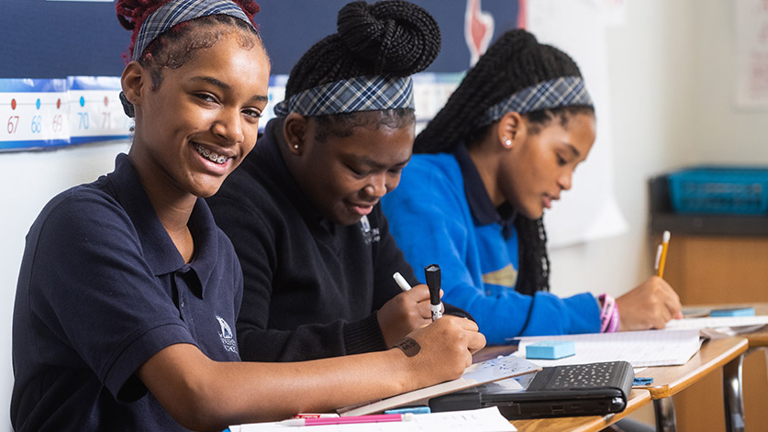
**Who's closer to the camera, the navy blue polo shirt at (x=109, y=319) or the gray plaid head wrap at (x=350, y=97)?**
The navy blue polo shirt is nearer.

**Distance of the paper poster on board at (x=584, y=43) from the lens? Measure in feet.**
Roughly 12.2 feet from the viewpoint.

**How far into the scene is the black dry-erase marker at (x=434, y=291), counting from the camera? Measure in feet.**
About 6.7 feet from the camera.

